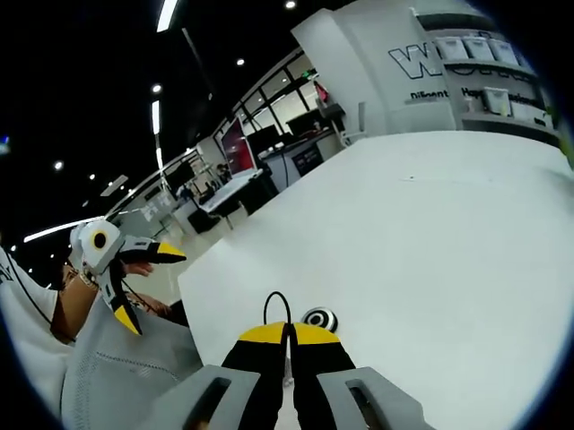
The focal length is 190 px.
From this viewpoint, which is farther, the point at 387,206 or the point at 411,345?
the point at 387,206

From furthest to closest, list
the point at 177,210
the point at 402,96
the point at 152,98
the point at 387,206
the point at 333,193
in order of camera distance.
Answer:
the point at 177,210
the point at 152,98
the point at 402,96
the point at 333,193
the point at 387,206

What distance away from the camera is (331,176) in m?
0.653

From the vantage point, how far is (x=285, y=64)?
2.543 m

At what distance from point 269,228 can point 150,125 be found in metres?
3.866

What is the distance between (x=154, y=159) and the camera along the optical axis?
3.838 metres

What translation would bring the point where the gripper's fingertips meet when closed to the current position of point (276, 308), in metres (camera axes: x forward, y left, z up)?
(0.143, 0.023, -0.060)

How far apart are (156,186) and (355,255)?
18.681 feet

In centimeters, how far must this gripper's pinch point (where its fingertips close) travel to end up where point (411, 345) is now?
13.5

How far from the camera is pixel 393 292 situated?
0.663 ft

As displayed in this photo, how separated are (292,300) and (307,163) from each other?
2073 millimetres

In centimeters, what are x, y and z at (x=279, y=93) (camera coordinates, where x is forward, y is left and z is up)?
(307.9, 19.6, 267.8)

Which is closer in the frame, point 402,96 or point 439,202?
point 439,202

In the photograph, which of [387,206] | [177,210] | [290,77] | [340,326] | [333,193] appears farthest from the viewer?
[177,210]

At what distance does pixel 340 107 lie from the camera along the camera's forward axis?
1927mm

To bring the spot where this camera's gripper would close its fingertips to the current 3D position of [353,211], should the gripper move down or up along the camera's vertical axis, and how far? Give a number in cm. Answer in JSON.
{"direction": "up", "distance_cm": 9.8}

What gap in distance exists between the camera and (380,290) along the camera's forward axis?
0.214m

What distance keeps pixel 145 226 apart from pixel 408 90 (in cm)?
608.1

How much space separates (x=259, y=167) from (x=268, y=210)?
20.2 centimetres

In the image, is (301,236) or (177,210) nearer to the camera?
(301,236)

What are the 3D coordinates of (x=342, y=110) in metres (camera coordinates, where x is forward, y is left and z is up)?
(1.943, -0.650, 1.446)

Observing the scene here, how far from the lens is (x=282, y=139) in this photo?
244.7 centimetres

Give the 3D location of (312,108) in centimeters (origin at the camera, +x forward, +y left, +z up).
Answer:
(289.2, -41.6, 213.6)

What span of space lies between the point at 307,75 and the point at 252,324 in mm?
3648

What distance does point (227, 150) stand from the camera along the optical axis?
2.772 feet

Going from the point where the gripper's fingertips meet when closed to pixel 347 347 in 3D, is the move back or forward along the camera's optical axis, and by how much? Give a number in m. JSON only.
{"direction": "forward", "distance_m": 0.048}

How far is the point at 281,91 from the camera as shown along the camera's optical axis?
3029 millimetres
